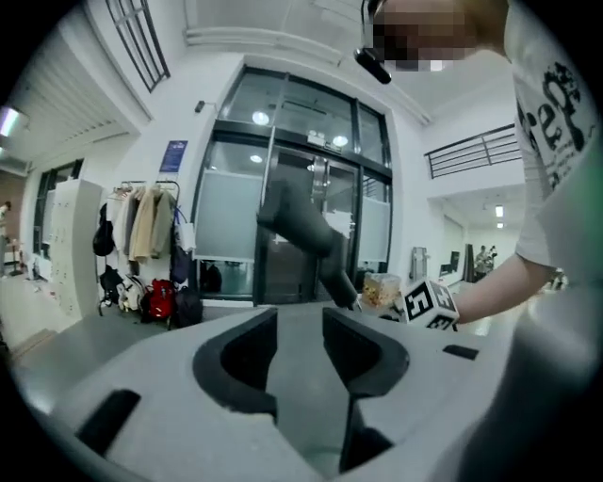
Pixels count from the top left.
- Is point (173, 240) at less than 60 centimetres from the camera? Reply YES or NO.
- NO
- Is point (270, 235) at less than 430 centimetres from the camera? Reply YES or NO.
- YES
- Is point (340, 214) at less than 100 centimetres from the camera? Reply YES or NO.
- NO
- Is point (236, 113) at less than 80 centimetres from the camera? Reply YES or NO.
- NO
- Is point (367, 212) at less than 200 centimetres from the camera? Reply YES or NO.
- NO
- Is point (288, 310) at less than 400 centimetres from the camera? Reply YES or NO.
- YES
